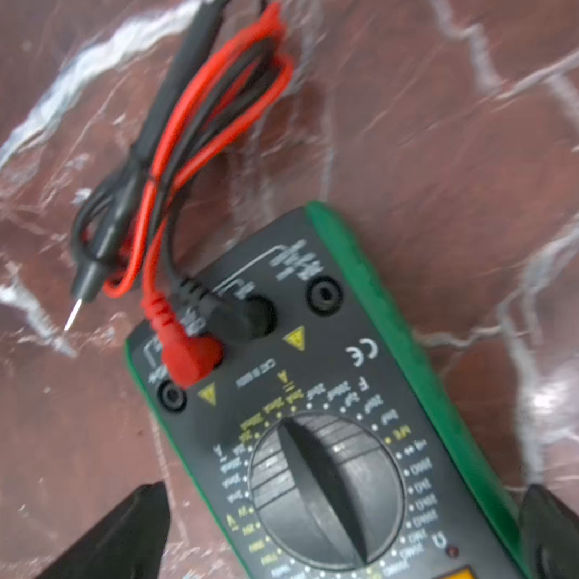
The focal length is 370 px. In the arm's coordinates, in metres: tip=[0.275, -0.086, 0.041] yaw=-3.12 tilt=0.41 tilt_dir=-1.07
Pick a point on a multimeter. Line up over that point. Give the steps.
Multimeter: pixel (333, 425)
Where the gripper would land: (340, 500)
Error right in the picture ≈ -0.003 m
Error up in the picture ≈ 0.018 m
Picture right, in the arm's axes = (cos(yaw), sin(yaw)) = (cos(-3.12), sin(-3.12)) = (-1.000, -0.022)
Picture up, in the arm's axes = (-sin(yaw), cos(yaw)) = (0.022, -1.000)
Move = error right · picture right + error up · picture up = -0.003 · (-1.000, -0.022) + 0.018 · (0.022, -1.000) = (0.003, -0.018) m
Goal = tip + move = (0.275, -0.086) + (0.003, -0.018) = (0.278, -0.104) m
Length of the move = √(0.003² + (-0.018)²) = 0.018 m
Lined up before moving (within 0.02 m)? 0.018 < 0.02, so yes
